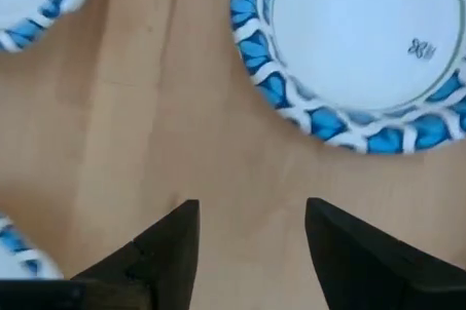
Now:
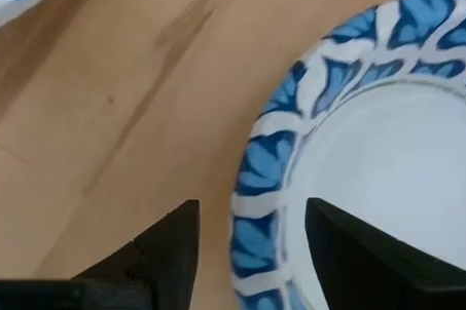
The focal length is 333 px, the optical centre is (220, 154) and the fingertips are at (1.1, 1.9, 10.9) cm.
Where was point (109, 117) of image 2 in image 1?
[153, 39]
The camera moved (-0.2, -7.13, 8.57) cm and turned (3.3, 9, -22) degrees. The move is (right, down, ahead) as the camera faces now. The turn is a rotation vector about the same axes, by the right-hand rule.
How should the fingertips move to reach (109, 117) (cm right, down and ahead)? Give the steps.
In image 1: (153, 39)
Lens distortion: small
With the camera's turn undone = (153, 39) rotated by (-3.3, -9, 22) degrees = (146, 29)
Shift in y = 29 - 117 = -88 px
Pixels from centre = 29 - 154 = -125 px
Depth = (focal length · move down - pixels from centre · move ahead) / shift = (333 · (-7.13) - (-125) · 8.57) / (-88) = (-2374.29 - (-1071.25)) / (-88) = -1303.04 / (-88) = 14.8 cm
Right of the camera = (x - centre x) · depth / focal length = (109 - 220) · 14.8 / 333 = -4.9 cm
Down from the camera = (y - centre y) · depth / focal length = (117 - 154) · 14.8 / 333 = -1.6 cm
Offset = (right, down, depth) - fingertips = (-4.9, -1.6, 14.8) - (1.1, 1.9, 10.9) = (-6.0, -3.5, 3.9) cm
Between the fingers? no
